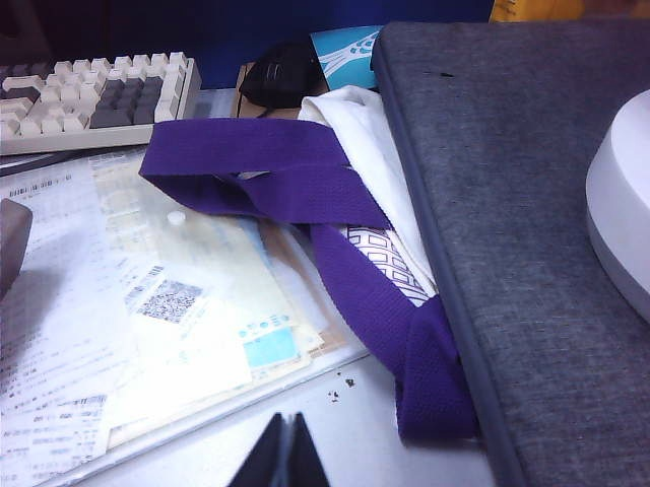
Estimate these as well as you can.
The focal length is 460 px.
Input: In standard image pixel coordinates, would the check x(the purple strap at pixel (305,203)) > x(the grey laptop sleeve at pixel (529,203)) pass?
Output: No.
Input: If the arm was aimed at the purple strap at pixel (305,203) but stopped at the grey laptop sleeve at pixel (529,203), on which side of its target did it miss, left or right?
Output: Right.
